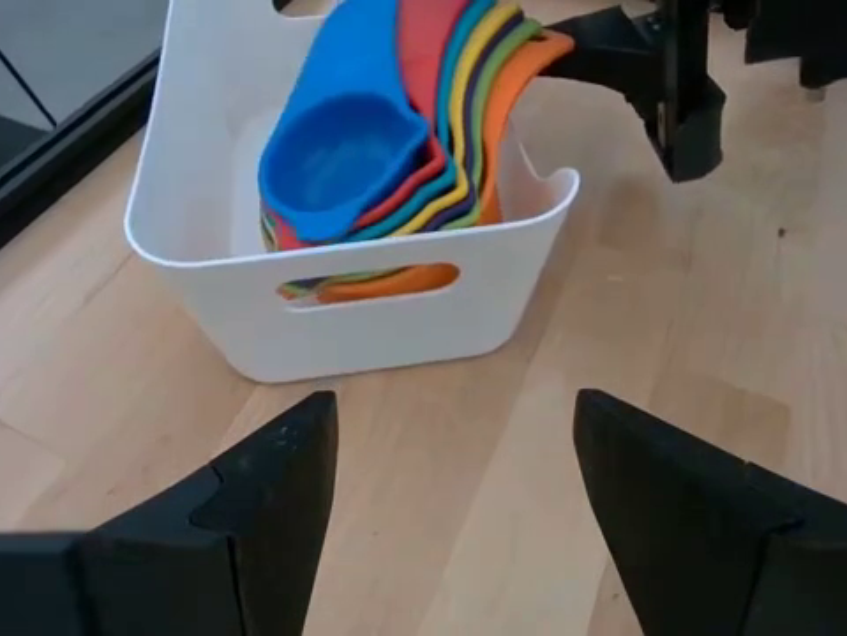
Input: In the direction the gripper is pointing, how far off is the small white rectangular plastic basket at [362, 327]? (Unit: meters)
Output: Roughly 0.090m.
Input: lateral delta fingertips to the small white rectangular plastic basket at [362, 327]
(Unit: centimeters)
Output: From here, 2.3cm left.
